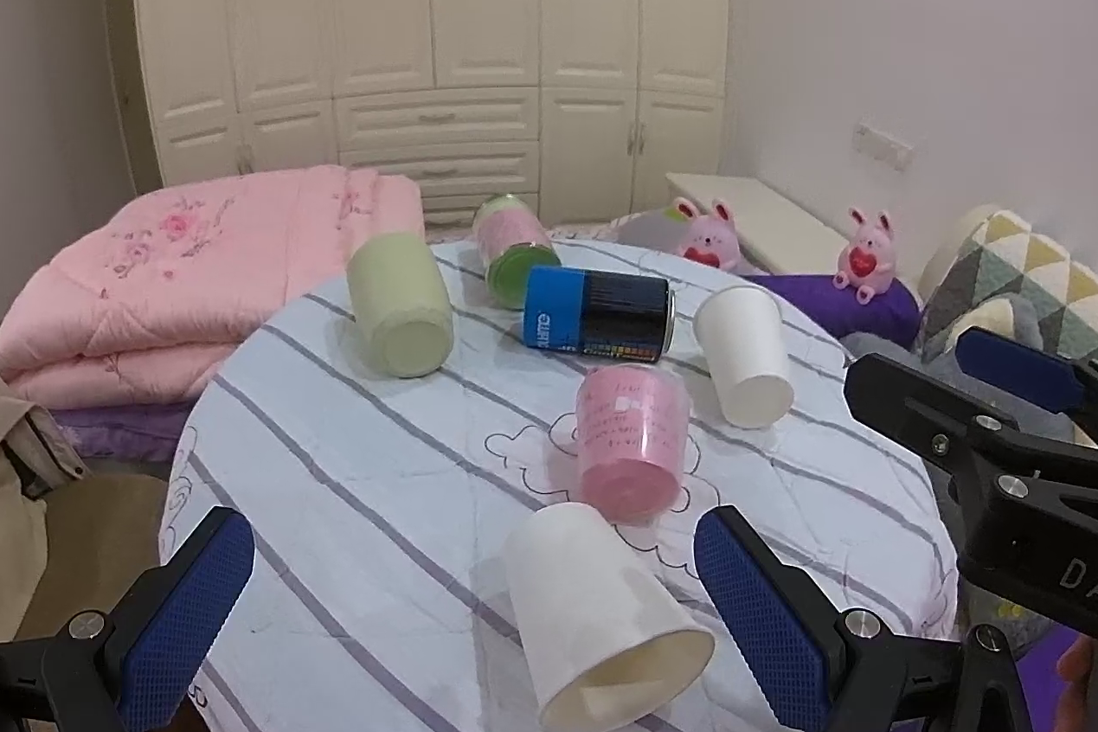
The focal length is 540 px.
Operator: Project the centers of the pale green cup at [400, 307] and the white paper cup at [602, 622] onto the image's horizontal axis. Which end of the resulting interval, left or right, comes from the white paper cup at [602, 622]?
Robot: Right.
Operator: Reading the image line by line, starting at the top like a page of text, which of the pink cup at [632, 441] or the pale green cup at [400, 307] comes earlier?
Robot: The pale green cup.
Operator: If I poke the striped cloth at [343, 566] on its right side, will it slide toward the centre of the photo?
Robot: No.
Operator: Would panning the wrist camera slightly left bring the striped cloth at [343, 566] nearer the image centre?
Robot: Yes.
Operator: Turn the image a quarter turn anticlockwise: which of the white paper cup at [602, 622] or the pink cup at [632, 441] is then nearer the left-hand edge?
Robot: The pink cup.
